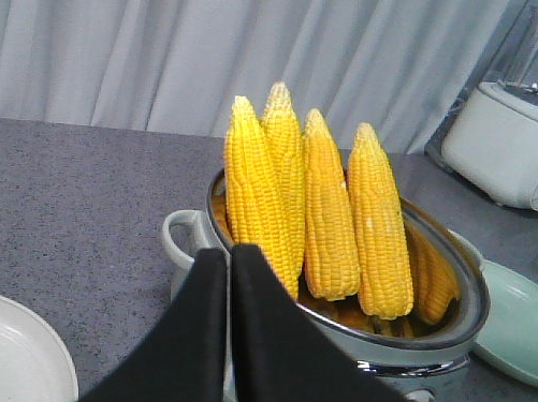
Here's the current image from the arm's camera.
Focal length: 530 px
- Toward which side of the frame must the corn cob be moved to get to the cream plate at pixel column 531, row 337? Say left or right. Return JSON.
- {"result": "right"}
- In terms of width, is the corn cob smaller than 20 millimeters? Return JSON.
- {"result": false}
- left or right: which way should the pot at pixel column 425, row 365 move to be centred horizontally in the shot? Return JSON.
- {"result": "left"}
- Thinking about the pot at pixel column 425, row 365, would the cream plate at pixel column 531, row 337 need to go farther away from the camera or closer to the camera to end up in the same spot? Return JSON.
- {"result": "closer"}
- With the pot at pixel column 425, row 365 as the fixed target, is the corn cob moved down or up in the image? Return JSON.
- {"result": "down"}
